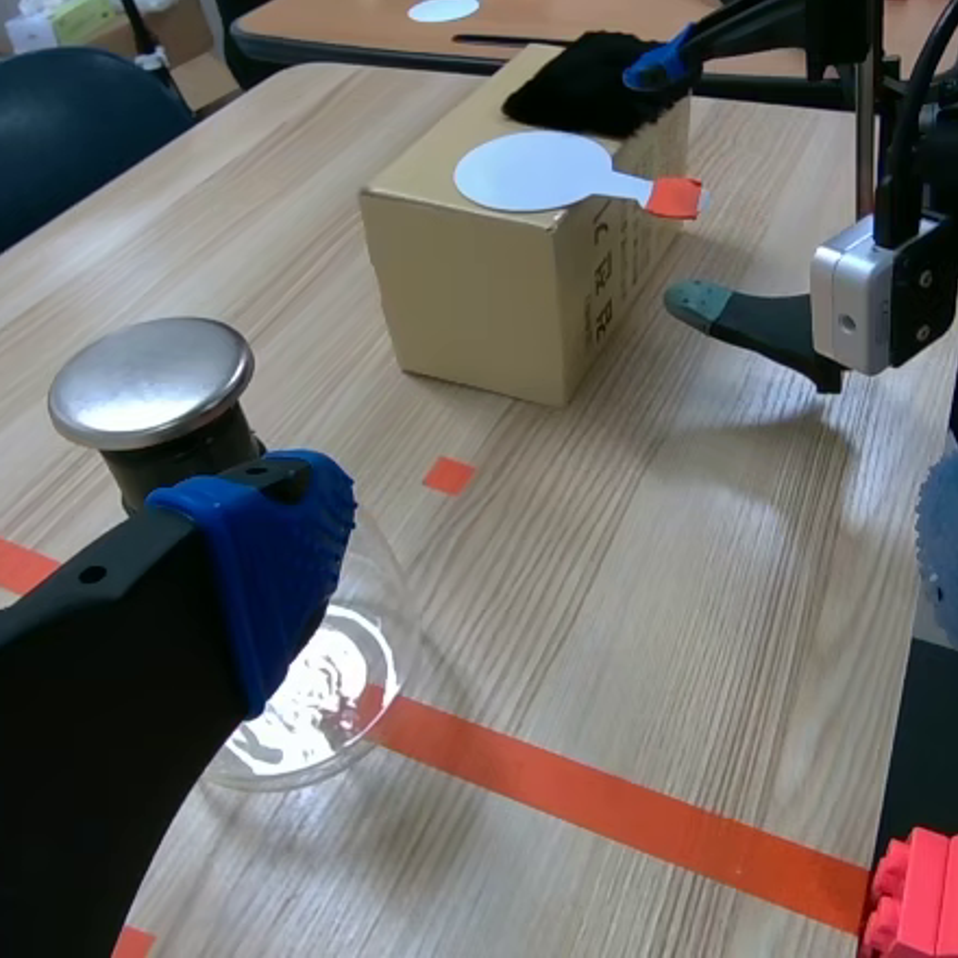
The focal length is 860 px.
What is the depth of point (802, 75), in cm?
63.9
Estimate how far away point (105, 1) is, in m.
1.956
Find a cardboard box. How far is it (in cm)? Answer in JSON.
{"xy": [501, 303], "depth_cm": 38.2}
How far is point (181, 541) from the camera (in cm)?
8.8
